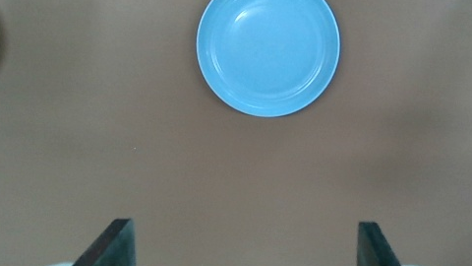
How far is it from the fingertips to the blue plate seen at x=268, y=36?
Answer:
Estimated at 15.9 inches.
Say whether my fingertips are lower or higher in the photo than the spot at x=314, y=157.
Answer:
The fingertips are lower in the photo.
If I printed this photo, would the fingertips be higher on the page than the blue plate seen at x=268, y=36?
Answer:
No.
